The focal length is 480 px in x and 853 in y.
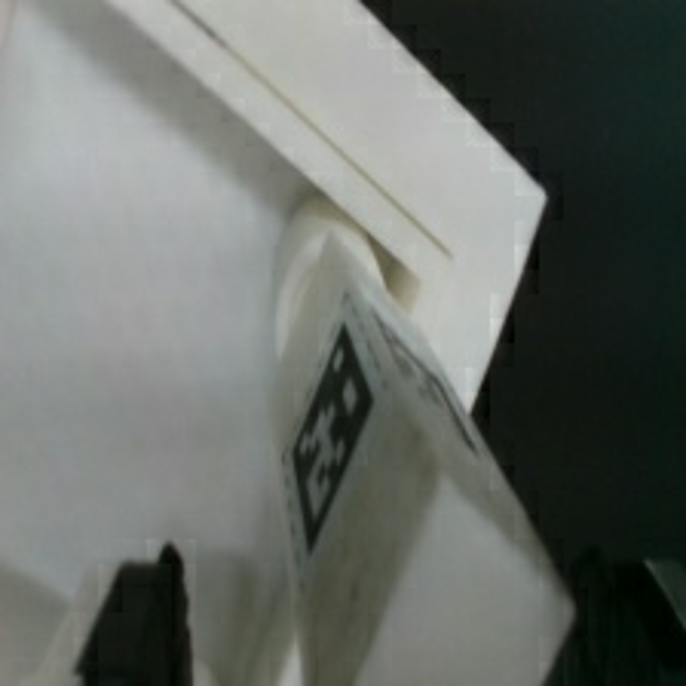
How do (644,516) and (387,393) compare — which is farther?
(644,516)

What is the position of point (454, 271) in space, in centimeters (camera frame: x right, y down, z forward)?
(3.1, -1.1, 14.0)

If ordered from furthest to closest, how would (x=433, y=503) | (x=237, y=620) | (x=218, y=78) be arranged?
1. (x=237, y=620)
2. (x=218, y=78)
3. (x=433, y=503)

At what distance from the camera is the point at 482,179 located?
0.14 m

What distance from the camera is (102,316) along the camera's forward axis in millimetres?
156

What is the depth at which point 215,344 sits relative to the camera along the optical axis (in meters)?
0.16

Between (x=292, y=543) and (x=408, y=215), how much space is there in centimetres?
6.5

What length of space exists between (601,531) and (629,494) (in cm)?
1.4

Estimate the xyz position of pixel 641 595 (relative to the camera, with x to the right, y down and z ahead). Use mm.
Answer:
(44, 22, 72)

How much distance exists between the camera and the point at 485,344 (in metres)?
0.15

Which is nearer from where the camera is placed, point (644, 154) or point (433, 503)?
point (433, 503)

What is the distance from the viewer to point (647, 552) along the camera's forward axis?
21.0 centimetres

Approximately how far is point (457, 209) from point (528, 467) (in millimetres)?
84

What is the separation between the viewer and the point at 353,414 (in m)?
0.09

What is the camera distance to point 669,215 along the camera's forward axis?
177mm

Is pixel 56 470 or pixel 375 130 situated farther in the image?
pixel 56 470

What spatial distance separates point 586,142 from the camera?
167 millimetres

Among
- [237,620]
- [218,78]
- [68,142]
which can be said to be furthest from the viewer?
[237,620]

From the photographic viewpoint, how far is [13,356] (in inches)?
6.10

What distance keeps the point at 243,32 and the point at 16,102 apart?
0.07 metres

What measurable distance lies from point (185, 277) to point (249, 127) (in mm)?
35

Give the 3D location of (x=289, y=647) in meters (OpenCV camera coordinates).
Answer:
(-0.019, 0.058, 0.161)

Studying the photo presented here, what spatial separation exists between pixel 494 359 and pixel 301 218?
79 millimetres
